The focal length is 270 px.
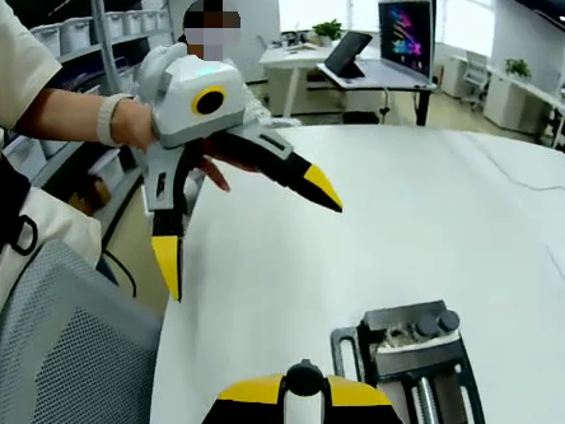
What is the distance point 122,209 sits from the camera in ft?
5.420

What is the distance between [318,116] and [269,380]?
2986 mm

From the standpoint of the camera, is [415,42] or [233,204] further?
[415,42]

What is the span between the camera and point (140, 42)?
204.9 centimetres

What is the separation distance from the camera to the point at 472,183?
1.366ft

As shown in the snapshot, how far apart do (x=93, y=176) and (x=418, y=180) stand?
6.041 feet

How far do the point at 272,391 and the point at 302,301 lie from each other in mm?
197

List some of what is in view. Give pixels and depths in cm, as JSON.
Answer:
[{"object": "half-hidden stopper", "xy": [306, 377], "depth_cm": 10.7}]

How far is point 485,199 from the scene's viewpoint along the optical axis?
1.251 feet

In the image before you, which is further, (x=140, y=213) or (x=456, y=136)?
(x=140, y=213)

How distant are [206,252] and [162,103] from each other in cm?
21.2

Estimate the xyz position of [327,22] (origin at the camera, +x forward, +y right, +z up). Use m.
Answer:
(2.504, 0.465, 2.198)

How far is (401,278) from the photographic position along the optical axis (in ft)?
0.925

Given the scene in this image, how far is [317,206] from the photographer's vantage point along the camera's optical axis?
39.0cm

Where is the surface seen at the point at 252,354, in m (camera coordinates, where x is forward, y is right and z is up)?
(0.232, -0.030, -0.135)

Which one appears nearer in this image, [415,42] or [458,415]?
[458,415]

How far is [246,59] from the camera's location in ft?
12.439

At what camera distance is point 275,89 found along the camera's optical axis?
2.843 m
